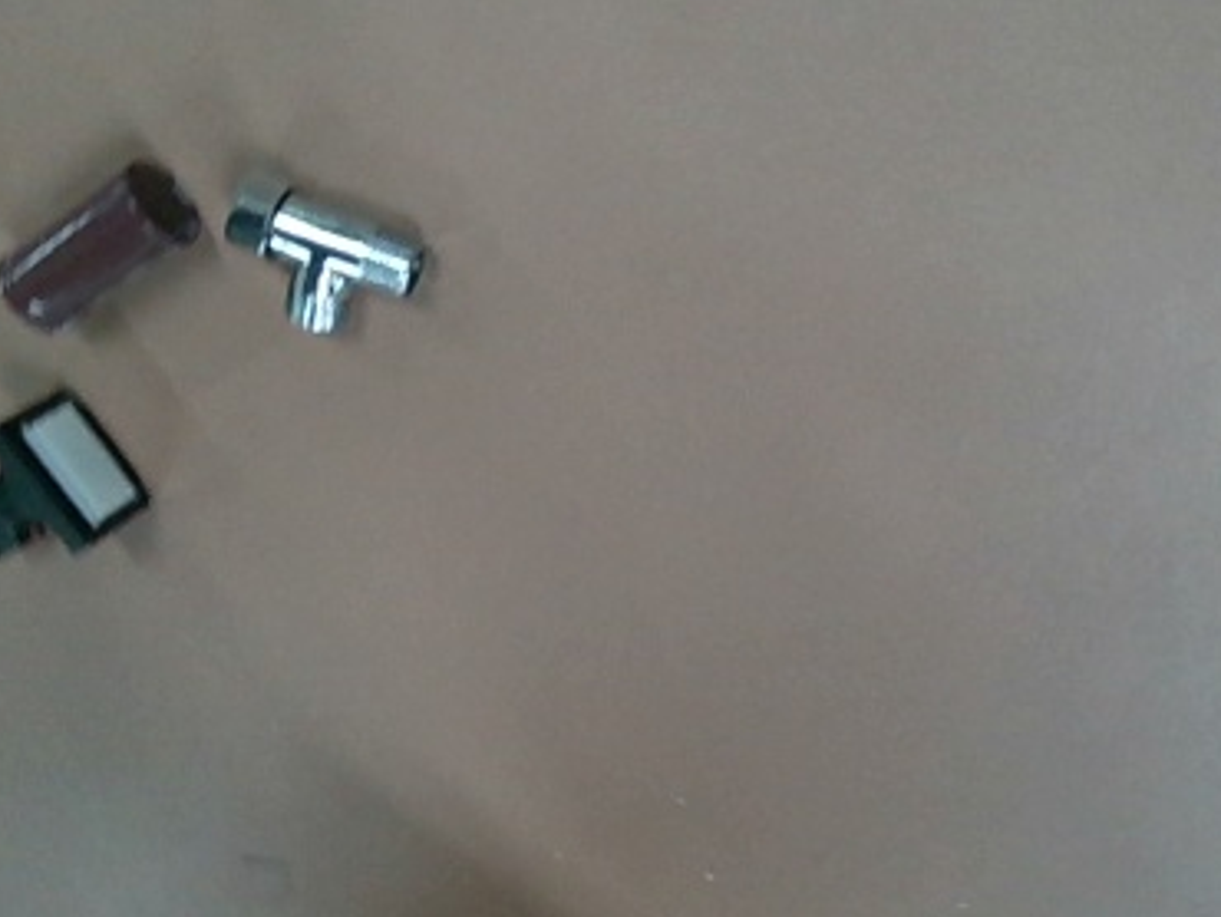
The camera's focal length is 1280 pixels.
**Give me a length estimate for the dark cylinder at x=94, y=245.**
Approximately 2.6 inches

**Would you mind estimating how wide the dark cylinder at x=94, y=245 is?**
Approximately 1.0 inches

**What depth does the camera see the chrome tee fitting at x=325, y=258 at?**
Approximately 15.4 inches

